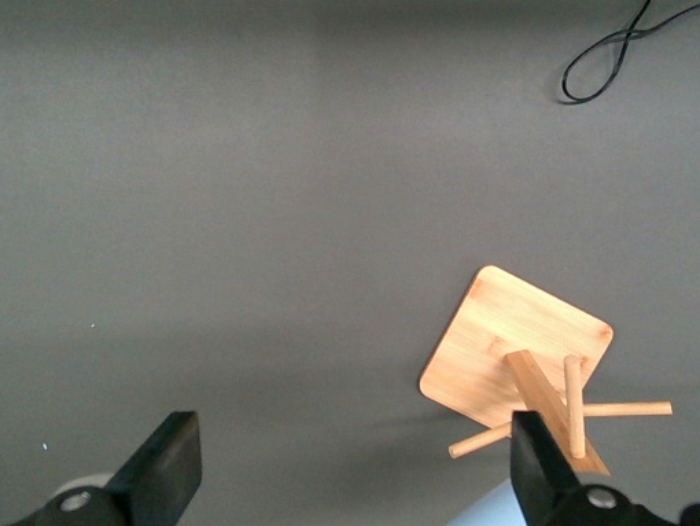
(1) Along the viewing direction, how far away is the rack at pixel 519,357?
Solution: 21.5 inches
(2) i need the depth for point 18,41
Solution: 22.6 inches
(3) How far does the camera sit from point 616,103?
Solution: 20.7 inches
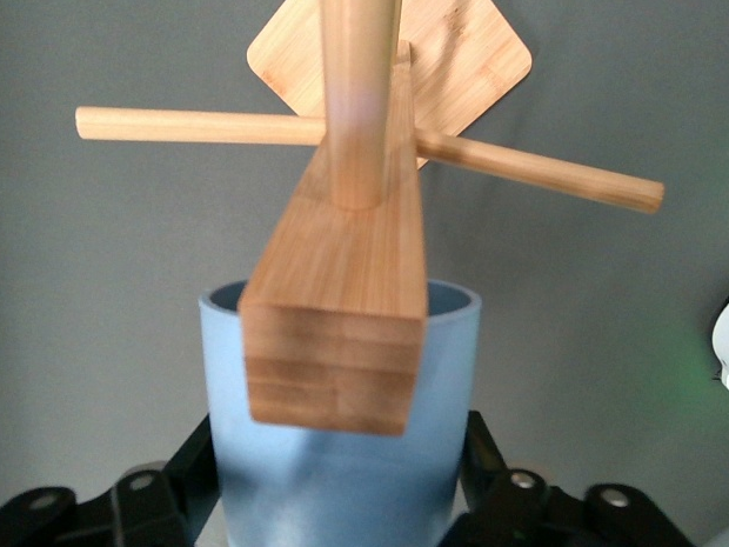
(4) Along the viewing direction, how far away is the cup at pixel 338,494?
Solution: 4.2 inches
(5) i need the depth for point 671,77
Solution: 13.6 inches
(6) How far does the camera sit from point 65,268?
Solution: 19.1 inches
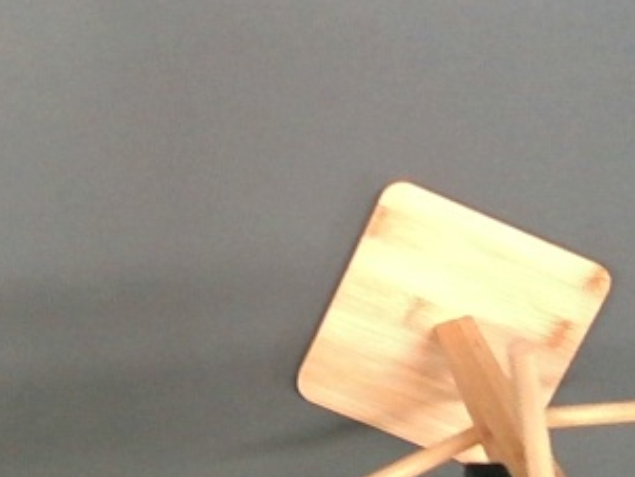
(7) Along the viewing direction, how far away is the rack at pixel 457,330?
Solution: 20.7 inches
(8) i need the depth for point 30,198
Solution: 20.7 inches
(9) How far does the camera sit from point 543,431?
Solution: 12.6 inches
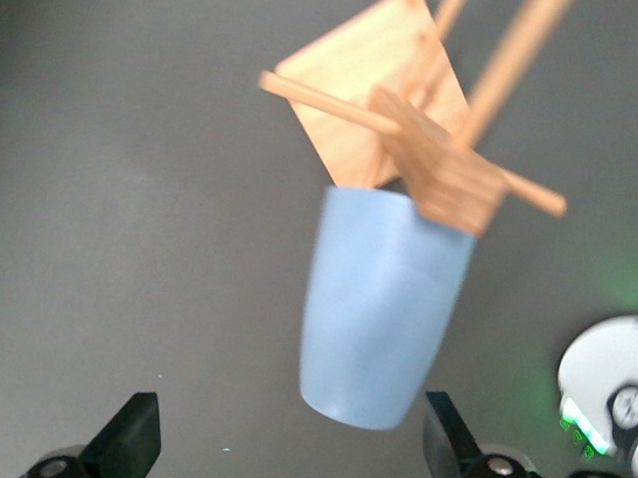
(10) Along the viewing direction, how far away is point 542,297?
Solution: 22.2 inches
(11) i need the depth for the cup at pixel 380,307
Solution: 7.9 inches
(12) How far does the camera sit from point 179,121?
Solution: 19.5 inches
